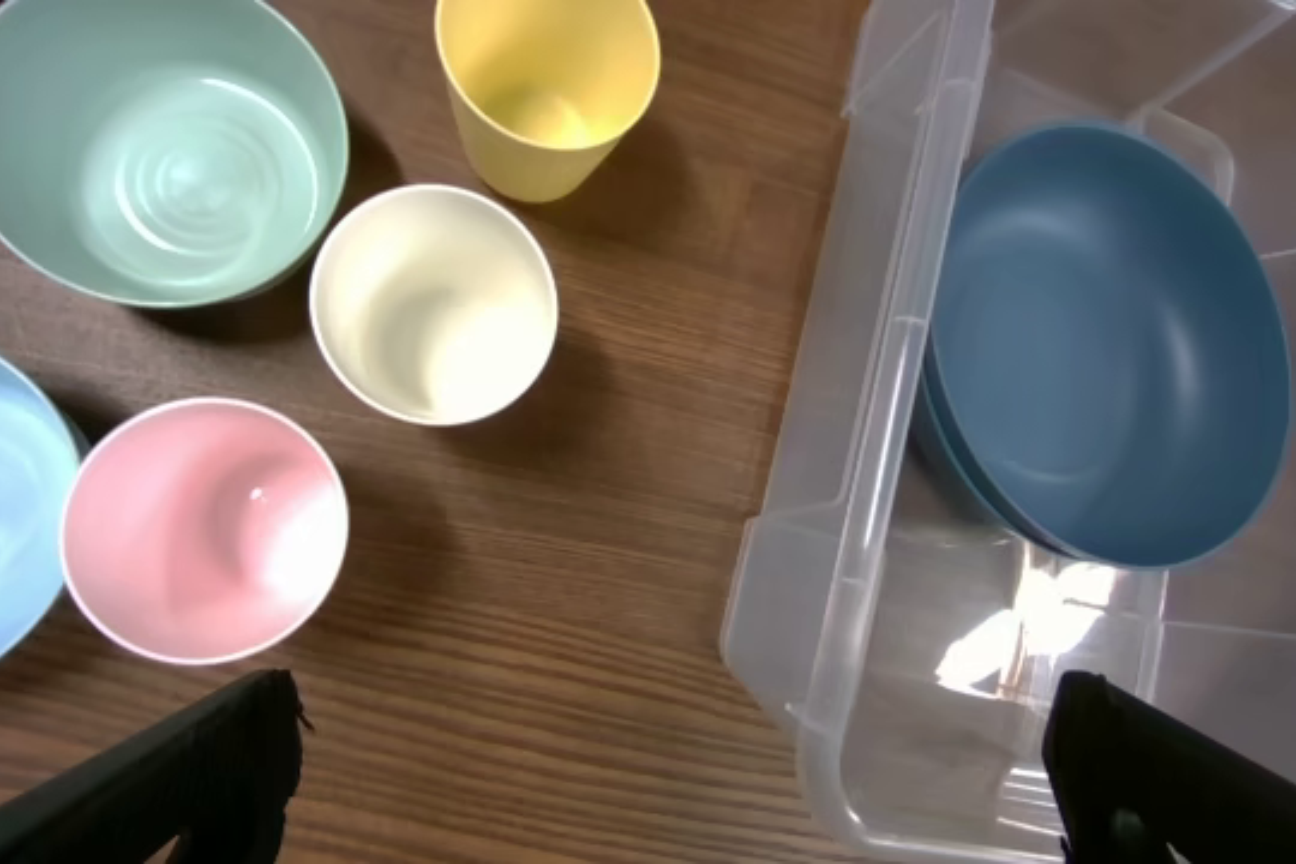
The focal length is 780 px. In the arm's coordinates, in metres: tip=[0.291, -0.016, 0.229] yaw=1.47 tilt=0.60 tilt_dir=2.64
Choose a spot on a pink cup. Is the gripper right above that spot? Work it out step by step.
Pink cup: at (205, 517)
Going straight down, the gripper lands at: (525, 562)
Offset right in the image ~ -0.121 m
Offset up in the image ~ 0.018 m
Image right, in the arm's axes = (cos(yaw), sin(yaw)) = (cos(1.47), sin(1.47)) = (0.101, 0.995)
Image up, in the arm's axes = (-sin(yaw), cos(yaw)) = (-0.995, 0.101)
Move = offset right * image right + offset up * image up = -0.121 * (0.101, 0.995) + 0.018 * (-0.995, 0.101) = (-0.030, -0.119) m
Target = tip + move = (0.291, -0.016) + (-0.030, -0.119) = (0.261, -0.135) m
Distance to move = sqrt((-0.030)**2 + (-0.119)**2) = 0.123 m
Lined up (within 0.02 m)? 0.123 >= 0.02, so no
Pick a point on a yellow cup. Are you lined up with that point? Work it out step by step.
Yellow cup: at (550, 61)
Going straight down, the gripper lands at: (525, 562)
Offset right in the image ~ 0.002 m
Offset up in the image ~ 0.210 m
Image right, in the arm's axes = (cos(yaw), sin(yaw)) = (cos(1.47), sin(1.47)) = (0.101, 0.995)
Image up, in the arm's axes = (-sin(yaw), cos(yaw)) = (-0.995, 0.101)
Move = offset right * image right + offset up * image up = 0.002 * (0.101, 0.995) + 0.210 * (-0.995, 0.101) = (-0.209, 0.023) m
Target = tip + move = (0.291, -0.016) + (-0.209, 0.023) = (0.082, 0.007) m
Distance to move = sqrt((-0.209)**2 + 0.023**2) = 0.210 m
Lined up (within 0.02 m)? 0.210 >= 0.02, so no
